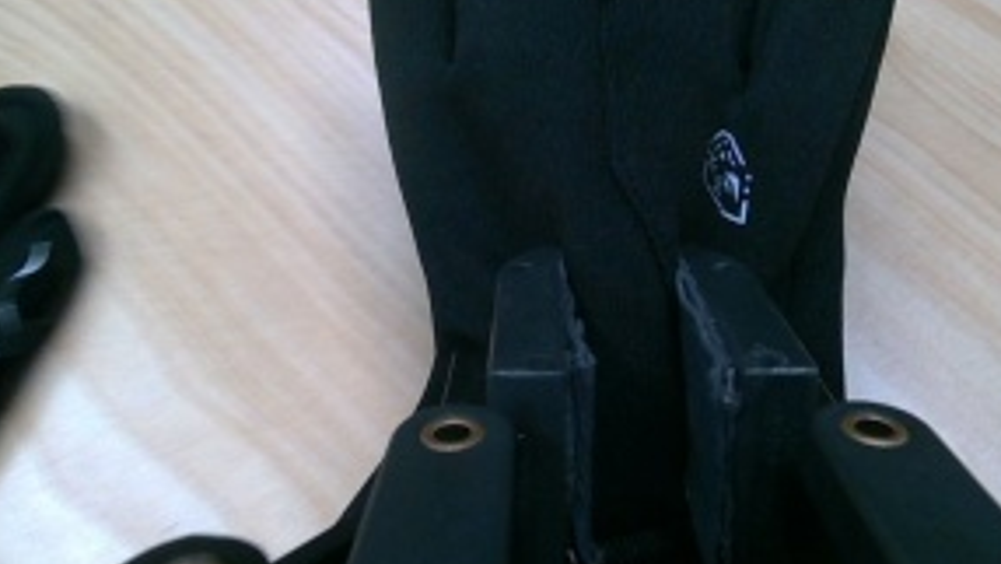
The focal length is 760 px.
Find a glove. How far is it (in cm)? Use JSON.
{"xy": [631, 54], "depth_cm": 10.9}
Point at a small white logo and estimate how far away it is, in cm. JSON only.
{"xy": [722, 173], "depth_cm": 11.2}
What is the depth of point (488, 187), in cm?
11.5
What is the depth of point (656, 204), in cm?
10.8
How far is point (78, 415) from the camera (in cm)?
14.9
